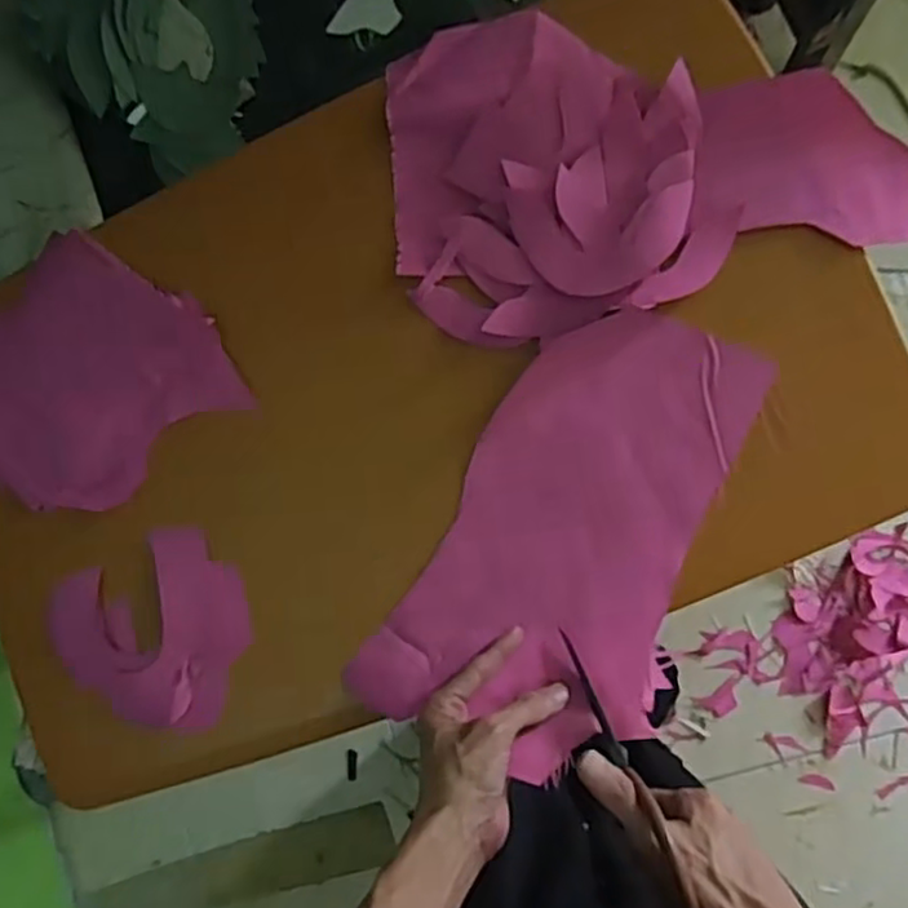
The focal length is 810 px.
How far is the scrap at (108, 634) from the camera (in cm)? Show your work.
Opposite edges: (49, 628), (251, 628)
Actual span: about 16.6 cm
Span in pixels = 251 - 49 = 202 px
Distance = focal length * actual span / span in pixels = 810 * 16.6 / 202 = 66.6 cm
